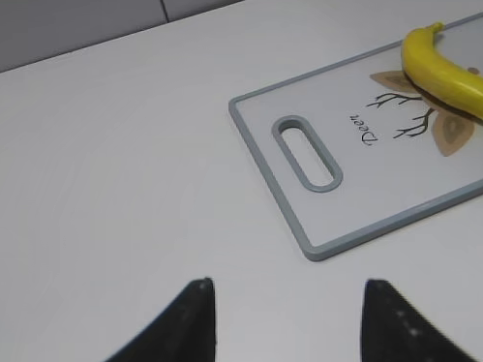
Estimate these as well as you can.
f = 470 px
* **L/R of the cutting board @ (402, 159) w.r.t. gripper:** right
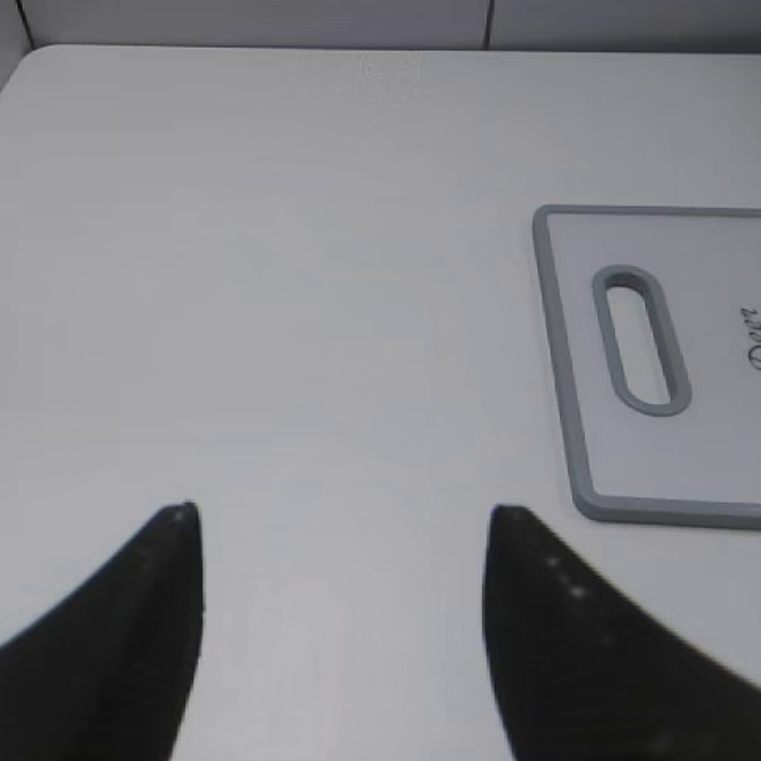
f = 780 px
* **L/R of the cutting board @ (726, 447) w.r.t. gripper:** right
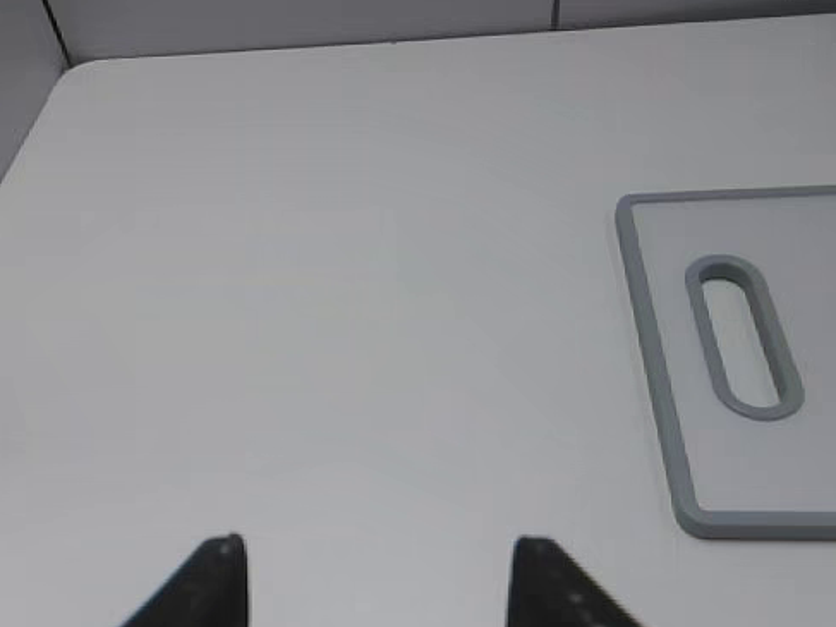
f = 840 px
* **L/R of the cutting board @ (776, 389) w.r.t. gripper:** right
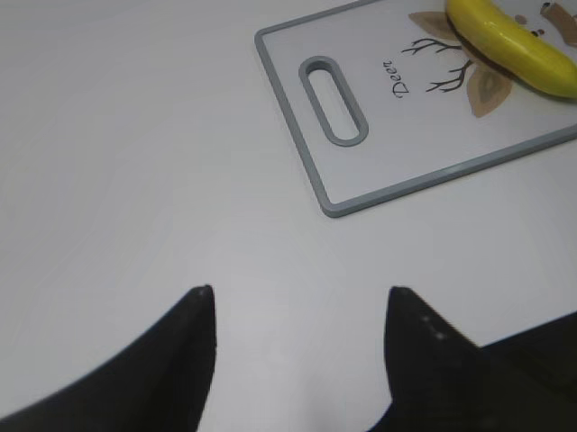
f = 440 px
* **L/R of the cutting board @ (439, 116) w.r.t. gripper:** right
